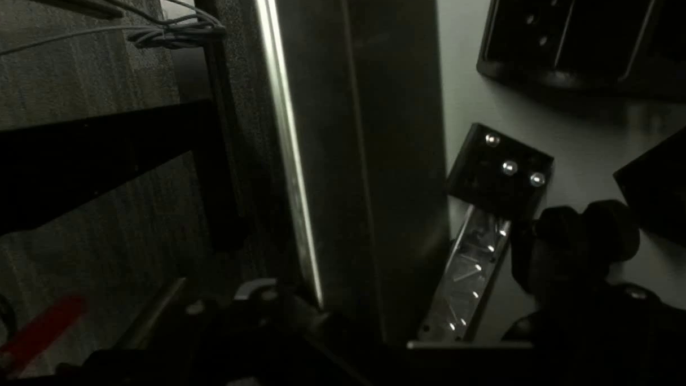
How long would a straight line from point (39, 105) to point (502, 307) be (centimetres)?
The distance from point (39, 105) to point (502, 307) is 111 centimeters.
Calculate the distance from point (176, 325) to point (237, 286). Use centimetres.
As the crow flies, point (176, 325) to point (237, 286) is 104 centimeters.
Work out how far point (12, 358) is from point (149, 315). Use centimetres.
The actual distance between point (12, 358) and point (149, 315) is close to 9 centimeters.
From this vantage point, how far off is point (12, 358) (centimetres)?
Point (12, 358) lies at roughly 28 centimeters from the camera.
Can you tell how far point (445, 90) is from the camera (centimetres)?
In this image, the depth of point (445, 90) is roughly 17 centimeters.
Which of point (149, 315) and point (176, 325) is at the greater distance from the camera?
Comparing point (176, 325) and point (149, 315), the more distant object is point (149, 315).
